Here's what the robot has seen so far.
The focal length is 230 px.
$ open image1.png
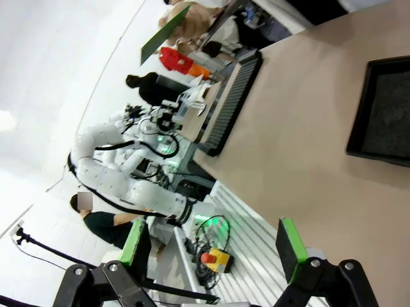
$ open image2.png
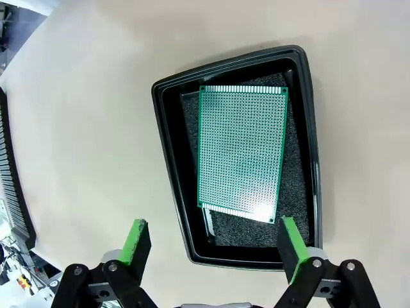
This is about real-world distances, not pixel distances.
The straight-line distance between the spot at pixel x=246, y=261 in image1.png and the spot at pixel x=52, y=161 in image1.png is 549 cm.
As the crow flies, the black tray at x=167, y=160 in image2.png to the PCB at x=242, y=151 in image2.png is 7 cm.
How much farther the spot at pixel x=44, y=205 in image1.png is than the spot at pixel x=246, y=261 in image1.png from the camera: 278 cm.
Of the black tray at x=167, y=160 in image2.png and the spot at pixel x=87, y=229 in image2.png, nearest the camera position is the black tray at x=167, y=160 in image2.png.
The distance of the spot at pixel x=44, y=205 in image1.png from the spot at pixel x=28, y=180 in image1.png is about 90 cm.
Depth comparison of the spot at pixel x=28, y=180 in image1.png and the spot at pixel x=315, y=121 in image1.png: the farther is the spot at pixel x=28, y=180 in image1.png.
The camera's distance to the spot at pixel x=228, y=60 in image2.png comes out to 17 cm.
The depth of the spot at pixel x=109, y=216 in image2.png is 33 cm.
